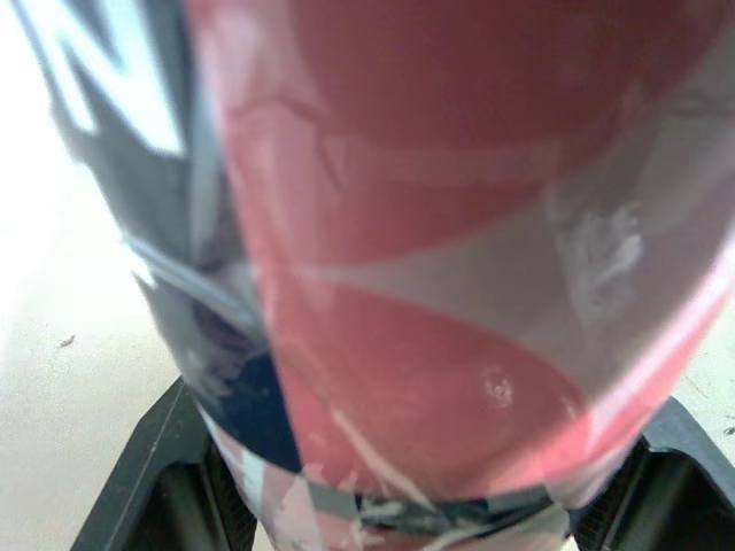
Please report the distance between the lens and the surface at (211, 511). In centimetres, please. about 6.4 centimetres
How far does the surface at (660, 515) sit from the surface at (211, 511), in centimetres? about 6.3 centimetres
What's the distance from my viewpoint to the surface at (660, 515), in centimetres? about 6.1 centimetres
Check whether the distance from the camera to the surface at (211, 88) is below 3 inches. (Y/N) Y
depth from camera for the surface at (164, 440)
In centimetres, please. about 6.4 centimetres
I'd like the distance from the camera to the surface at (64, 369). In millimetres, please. about 125 millimetres
